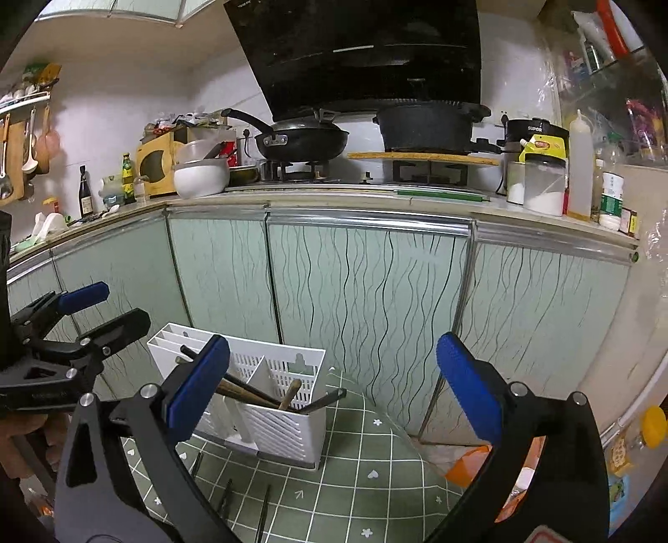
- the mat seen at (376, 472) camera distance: 0.279 metres
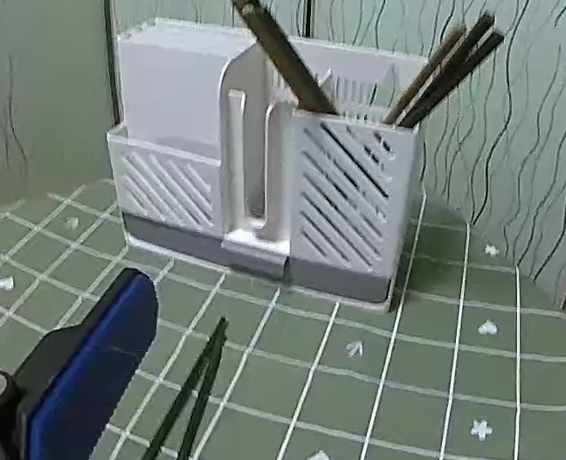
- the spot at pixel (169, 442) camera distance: 0.323 metres
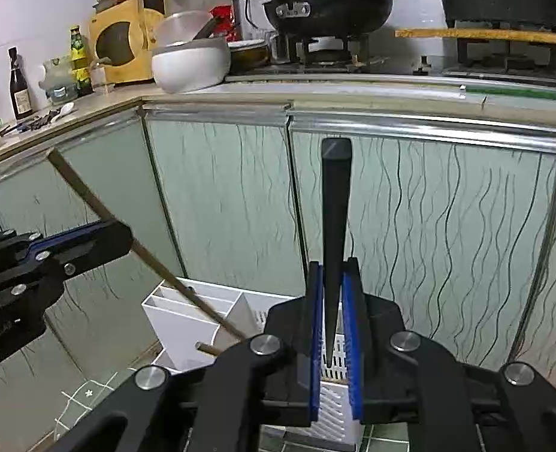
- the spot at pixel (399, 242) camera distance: 0.604 metres
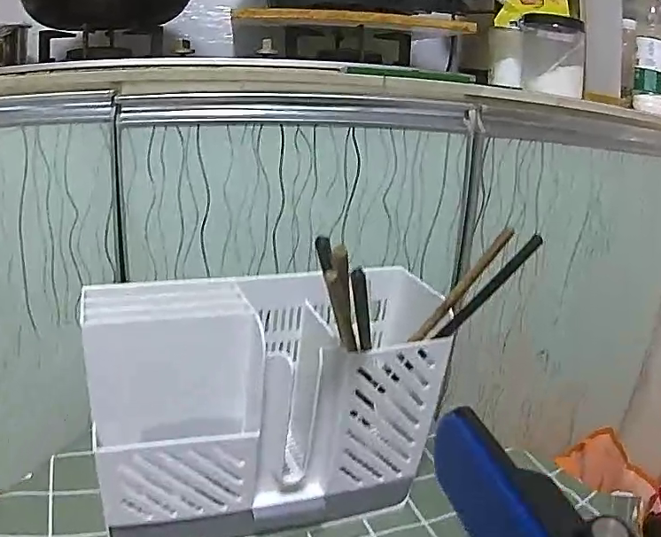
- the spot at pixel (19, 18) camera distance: 0.943 metres
